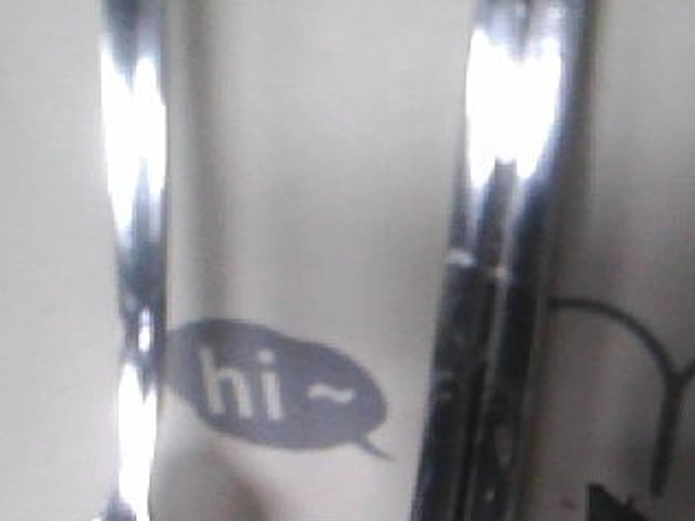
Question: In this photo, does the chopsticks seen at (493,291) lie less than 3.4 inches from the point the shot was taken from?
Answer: no

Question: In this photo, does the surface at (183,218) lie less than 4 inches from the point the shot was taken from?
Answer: no

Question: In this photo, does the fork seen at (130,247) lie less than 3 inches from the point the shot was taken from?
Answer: no

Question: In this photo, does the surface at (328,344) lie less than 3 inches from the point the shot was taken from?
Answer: no

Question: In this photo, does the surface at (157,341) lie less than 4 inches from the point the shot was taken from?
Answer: no

